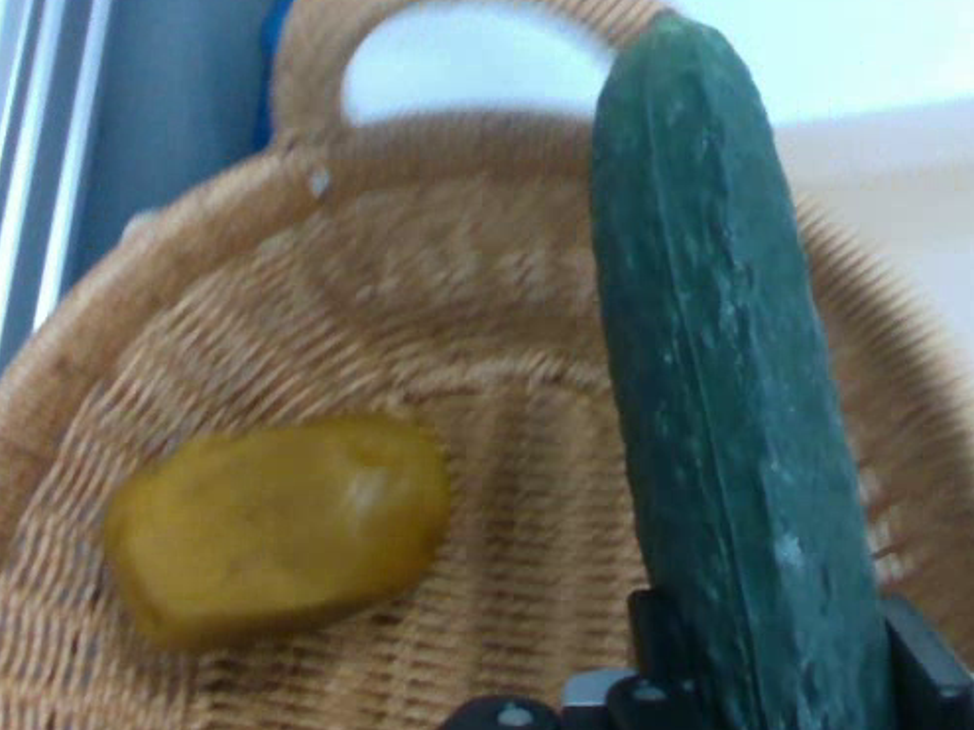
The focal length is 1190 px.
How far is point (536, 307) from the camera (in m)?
0.337
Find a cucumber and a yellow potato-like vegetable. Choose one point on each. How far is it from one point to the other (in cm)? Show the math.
Cucumber: pixel (748, 512), depth ≈ 15.3 cm
Yellow potato-like vegetable: pixel (264, 532), depth ≈ 29.9 cm
Gap across the image ≈ 10.1 cm
Depth gap = 29.9 - 15.3 = 14.6 cm
Distance = √(gap across the image² + depth gap²) = √(10.1² + 14.6²) = 17.8 cm
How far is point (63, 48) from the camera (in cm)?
47.1
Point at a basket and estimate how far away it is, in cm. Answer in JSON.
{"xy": [400, 266], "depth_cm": 33.0}
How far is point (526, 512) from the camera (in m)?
0.339
